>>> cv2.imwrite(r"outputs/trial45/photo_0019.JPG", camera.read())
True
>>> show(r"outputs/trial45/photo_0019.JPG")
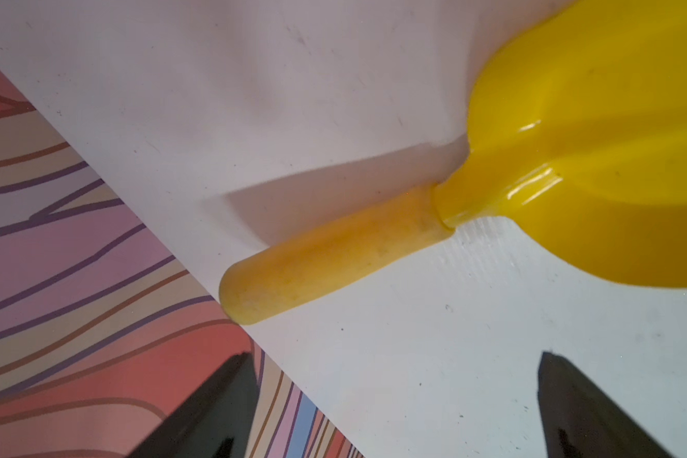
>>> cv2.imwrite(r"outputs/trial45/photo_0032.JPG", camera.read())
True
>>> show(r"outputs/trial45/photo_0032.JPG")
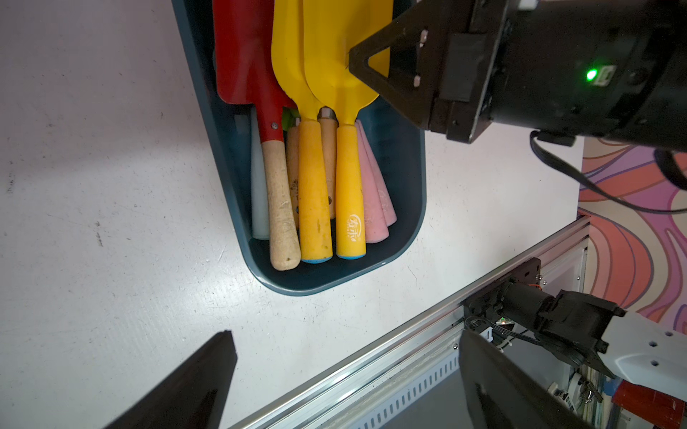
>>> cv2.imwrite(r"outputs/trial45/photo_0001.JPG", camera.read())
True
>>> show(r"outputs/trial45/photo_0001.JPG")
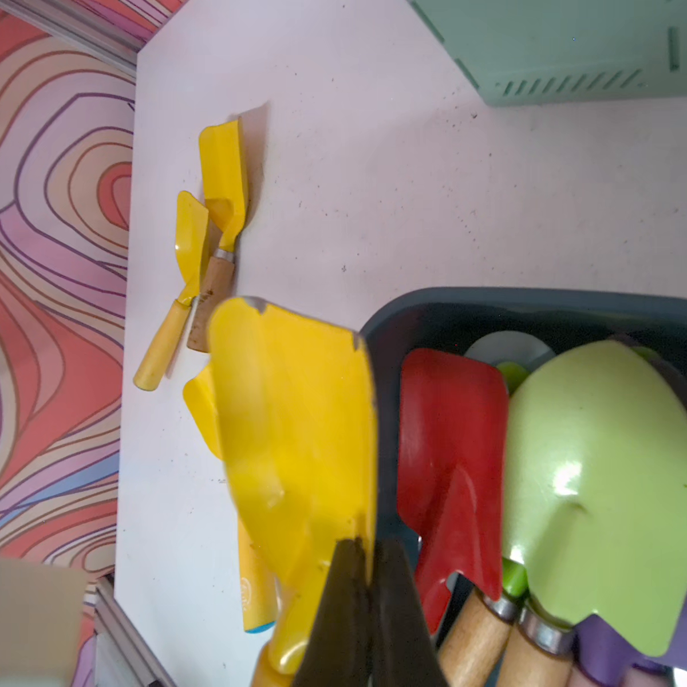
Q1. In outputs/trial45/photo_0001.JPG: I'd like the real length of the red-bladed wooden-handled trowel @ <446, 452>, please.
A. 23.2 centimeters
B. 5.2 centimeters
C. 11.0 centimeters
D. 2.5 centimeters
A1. C.

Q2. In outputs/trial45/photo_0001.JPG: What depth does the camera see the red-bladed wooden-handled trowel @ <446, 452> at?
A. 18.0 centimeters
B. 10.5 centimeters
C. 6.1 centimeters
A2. A.

